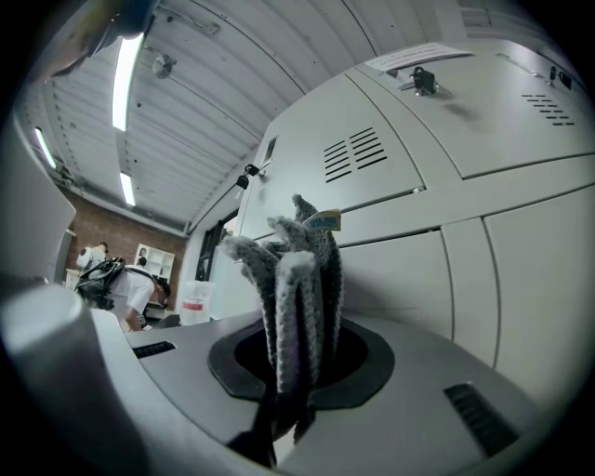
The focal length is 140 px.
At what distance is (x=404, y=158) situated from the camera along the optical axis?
0.309 ft

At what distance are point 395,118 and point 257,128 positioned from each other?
173.9 cm

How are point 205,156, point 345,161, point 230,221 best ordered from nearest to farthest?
point 345,161
point 205,156
point 230,221

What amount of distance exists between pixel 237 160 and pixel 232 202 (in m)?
0.758

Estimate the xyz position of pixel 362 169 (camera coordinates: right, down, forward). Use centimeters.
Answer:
(5.8, -6.3, 12.0)

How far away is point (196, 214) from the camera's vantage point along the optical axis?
118.88 inches

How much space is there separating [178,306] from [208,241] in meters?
1.884

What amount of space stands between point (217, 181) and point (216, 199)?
315mm

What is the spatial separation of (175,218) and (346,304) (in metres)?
4.734

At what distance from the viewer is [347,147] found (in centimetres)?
14.1

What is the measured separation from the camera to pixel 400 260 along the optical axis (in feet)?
0.259

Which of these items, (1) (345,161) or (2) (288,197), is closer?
(1) (345,161)

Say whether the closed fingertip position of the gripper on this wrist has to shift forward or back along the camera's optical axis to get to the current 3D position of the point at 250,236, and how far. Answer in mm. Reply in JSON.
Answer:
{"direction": "forward", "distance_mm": 103}

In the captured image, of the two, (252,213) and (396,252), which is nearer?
(396,252)

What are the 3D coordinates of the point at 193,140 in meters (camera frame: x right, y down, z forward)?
(-1.368, -1.225, 1.333)

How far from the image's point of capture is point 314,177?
0.159 metres

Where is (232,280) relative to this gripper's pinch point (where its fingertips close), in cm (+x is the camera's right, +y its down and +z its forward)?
(-10.1, 1.7, 10.0)

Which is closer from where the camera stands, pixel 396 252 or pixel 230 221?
pixel 396 252

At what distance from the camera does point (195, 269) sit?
289.2cm

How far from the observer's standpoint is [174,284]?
116.38 inches

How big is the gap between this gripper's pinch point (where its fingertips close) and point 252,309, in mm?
79

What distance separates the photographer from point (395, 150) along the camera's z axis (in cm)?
10.1

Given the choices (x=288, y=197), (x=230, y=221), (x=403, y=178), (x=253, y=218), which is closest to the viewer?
(x=403, y=178)

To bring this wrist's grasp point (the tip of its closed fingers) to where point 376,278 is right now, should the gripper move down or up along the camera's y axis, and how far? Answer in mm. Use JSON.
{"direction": "up", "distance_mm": 25}

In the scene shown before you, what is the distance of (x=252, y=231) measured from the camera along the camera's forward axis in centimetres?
21.2

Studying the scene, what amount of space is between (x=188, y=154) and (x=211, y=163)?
1.196 ft

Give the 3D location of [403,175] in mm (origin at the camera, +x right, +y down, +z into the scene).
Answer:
(82, -49, 92)
